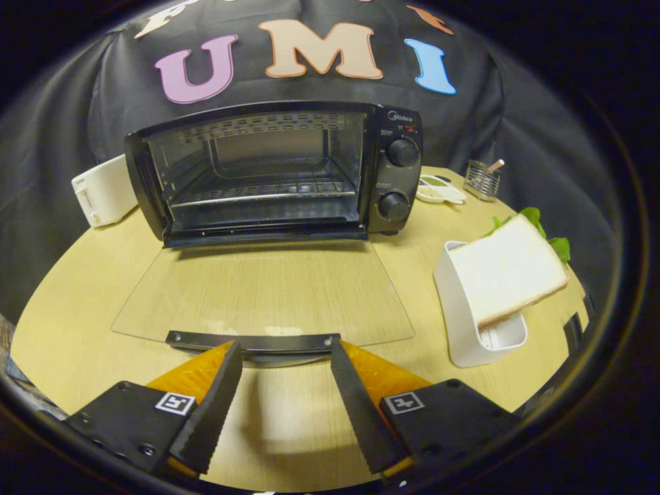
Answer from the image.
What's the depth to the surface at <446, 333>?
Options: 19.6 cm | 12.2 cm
19.6 cm

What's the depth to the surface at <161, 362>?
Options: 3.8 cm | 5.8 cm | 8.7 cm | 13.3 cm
13.3 cm

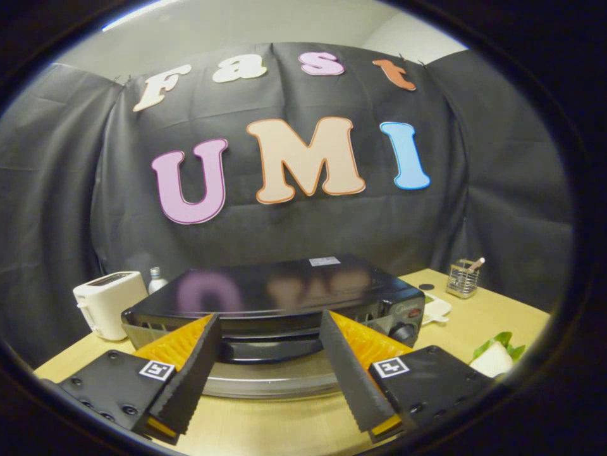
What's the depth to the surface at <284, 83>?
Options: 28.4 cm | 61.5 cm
61.5 cm

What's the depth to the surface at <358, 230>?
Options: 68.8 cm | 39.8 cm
68.8 cm

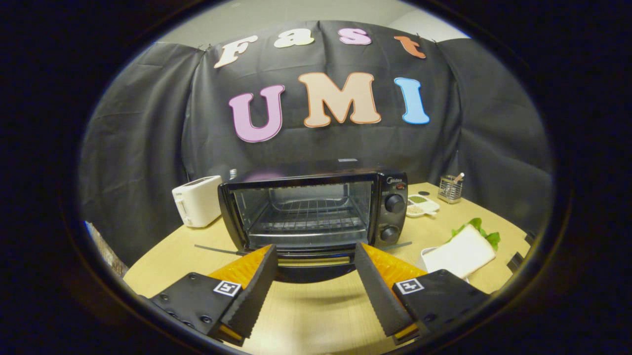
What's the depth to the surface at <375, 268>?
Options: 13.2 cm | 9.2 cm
9.2 cm

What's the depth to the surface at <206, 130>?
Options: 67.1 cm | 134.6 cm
67.1 cm

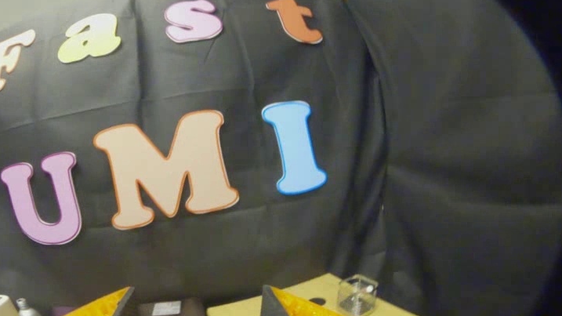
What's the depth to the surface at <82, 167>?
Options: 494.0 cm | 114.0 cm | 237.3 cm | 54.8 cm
54.8 cm

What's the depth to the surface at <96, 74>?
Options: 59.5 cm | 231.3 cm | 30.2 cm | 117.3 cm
59.5 cm

